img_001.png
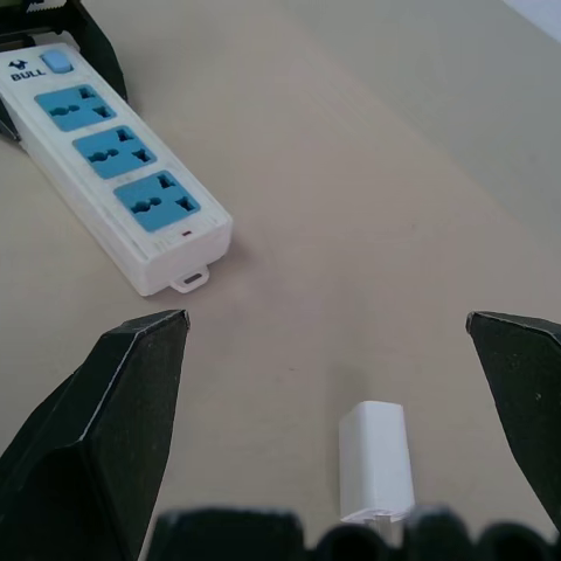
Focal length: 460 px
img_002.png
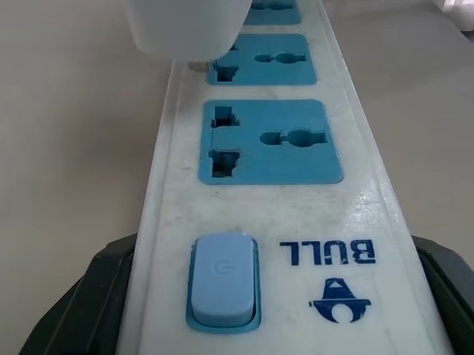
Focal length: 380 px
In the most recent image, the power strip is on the right.
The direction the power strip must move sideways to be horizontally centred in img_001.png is right.
